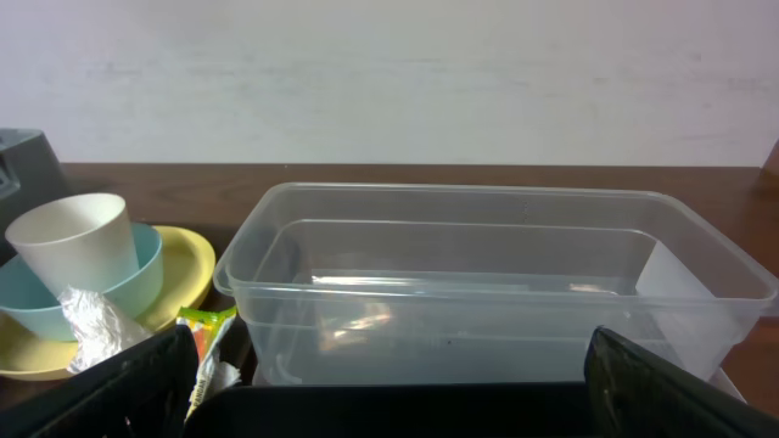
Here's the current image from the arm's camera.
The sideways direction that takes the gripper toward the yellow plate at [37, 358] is left.
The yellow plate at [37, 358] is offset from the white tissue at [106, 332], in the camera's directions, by 0.082m left, 0.032m down and 0.043m forward.
